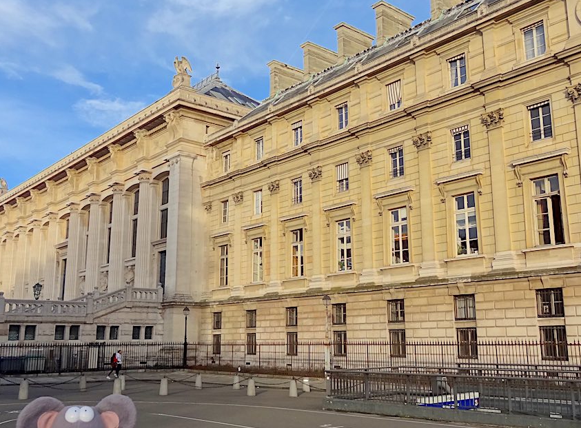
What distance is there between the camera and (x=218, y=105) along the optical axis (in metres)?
48.6

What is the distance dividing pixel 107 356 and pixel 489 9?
3132 cm

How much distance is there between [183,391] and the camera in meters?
27.3

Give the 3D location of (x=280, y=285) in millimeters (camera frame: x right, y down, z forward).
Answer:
(-638, 4497, 38104)

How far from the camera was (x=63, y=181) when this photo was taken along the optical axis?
66.4 meters

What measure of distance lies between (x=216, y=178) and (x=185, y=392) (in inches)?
843

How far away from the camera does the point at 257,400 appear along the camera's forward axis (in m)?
23.0

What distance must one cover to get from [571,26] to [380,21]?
17405 millimetres

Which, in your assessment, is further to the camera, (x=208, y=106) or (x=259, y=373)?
(x=208, y=106)

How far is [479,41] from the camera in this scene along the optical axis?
28.7m

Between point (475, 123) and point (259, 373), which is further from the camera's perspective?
point (259, 373)

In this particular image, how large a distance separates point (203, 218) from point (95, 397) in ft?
76.1

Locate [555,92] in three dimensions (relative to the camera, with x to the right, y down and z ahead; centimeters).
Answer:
(1135, -523, 2552)

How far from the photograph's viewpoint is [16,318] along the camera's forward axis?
1555 inches

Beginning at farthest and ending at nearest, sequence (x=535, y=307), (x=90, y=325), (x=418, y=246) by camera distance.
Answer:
(x=90, y=325), (x=418, y=246), (x=535, y=307)

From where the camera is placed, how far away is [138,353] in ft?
137

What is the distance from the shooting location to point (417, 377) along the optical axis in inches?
728

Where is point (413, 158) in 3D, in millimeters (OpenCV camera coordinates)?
(6382, -2852, 31088)

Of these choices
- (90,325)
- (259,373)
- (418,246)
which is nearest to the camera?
(418,246)

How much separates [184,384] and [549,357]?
1777 cm

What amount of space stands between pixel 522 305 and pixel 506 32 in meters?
12.6

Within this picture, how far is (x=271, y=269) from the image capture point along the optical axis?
1538 inches

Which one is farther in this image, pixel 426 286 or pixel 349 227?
pixel 349 227
